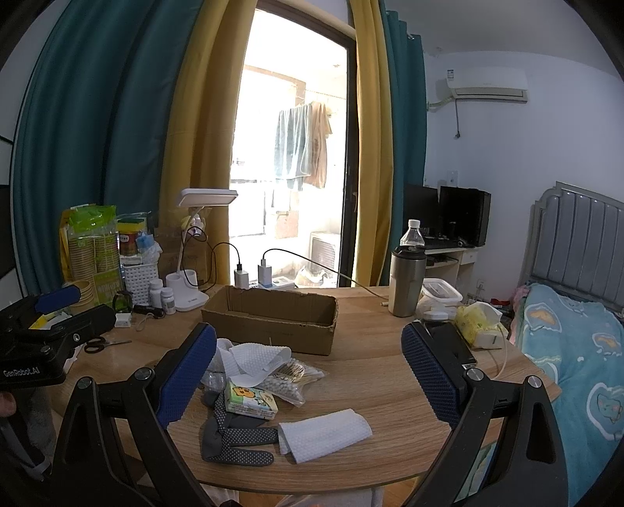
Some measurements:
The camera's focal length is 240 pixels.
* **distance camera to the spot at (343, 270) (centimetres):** 157
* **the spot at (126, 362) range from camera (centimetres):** 31
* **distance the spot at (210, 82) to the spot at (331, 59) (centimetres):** 151
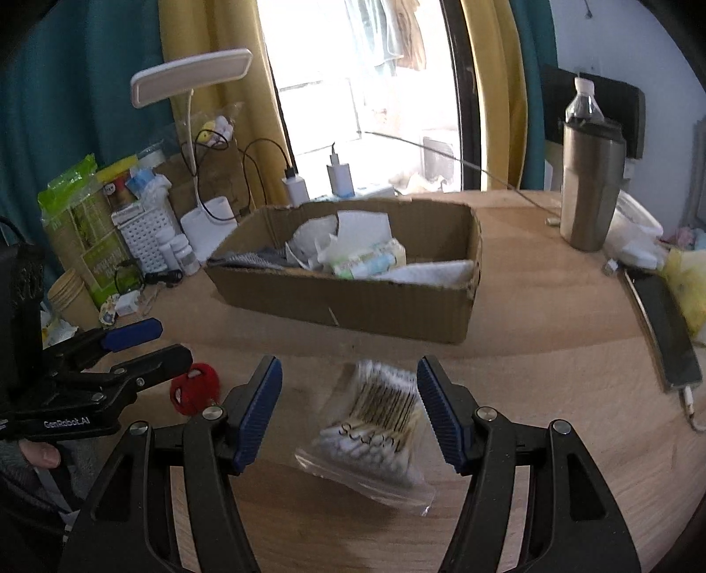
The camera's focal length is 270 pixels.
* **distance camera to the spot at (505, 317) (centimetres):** 21
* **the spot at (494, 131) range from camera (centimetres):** 71
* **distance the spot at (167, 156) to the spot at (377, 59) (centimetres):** 137
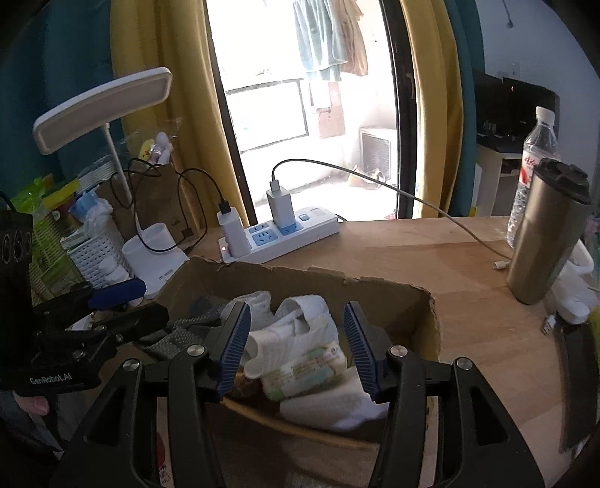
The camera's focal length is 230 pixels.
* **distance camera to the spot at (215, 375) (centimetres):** 7
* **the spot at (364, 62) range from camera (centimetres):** 104
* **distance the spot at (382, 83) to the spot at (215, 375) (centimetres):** 156
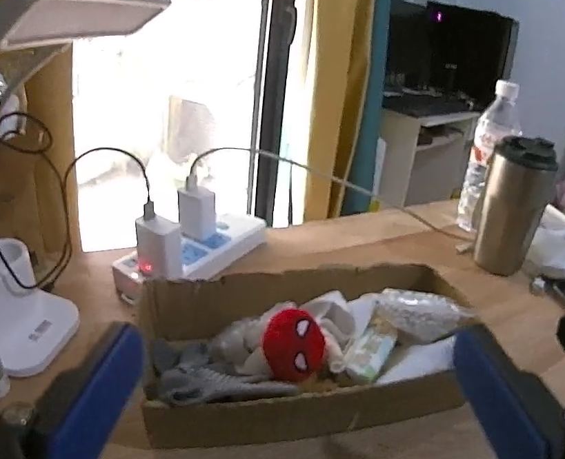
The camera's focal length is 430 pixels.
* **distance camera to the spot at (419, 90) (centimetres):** 171
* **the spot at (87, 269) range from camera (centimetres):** 44
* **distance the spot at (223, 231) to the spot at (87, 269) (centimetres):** 17
